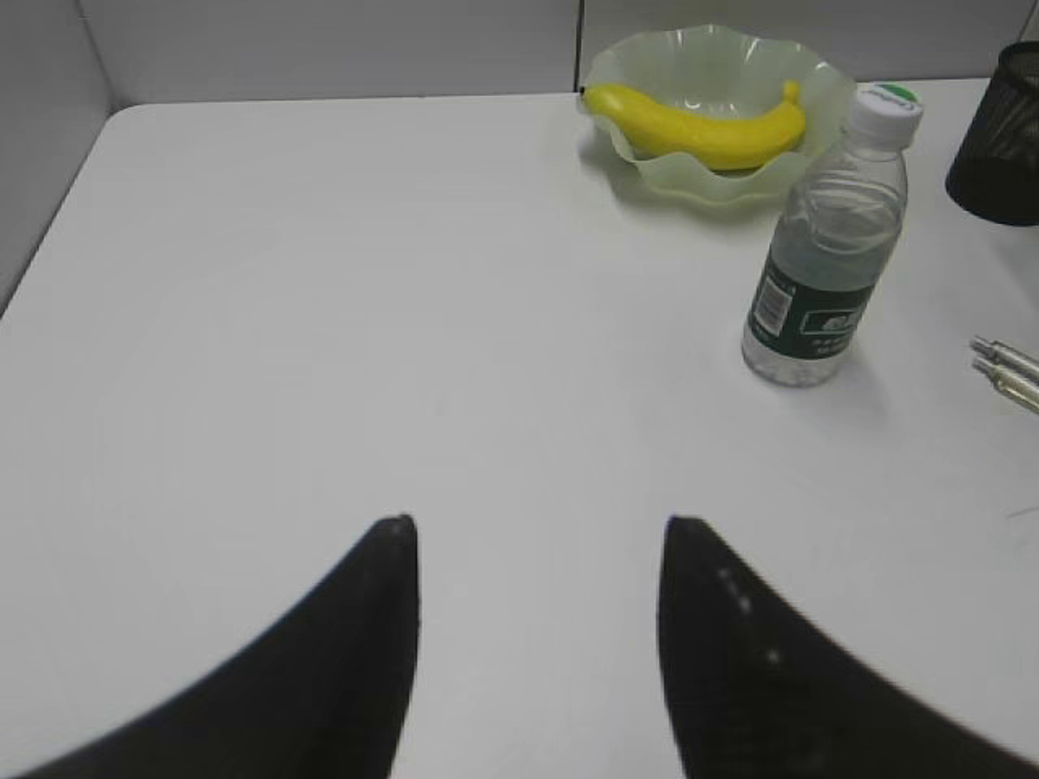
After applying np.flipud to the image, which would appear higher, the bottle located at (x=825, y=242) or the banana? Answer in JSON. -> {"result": "the bottle"}
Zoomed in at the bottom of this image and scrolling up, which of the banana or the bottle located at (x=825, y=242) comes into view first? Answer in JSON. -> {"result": "the bottle"}
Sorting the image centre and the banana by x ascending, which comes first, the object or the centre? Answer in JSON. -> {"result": "the centre"}
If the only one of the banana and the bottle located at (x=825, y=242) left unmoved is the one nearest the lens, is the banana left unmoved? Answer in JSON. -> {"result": "no"}
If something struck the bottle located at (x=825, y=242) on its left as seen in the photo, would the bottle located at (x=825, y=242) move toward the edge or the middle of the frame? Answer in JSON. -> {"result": "the edge"}
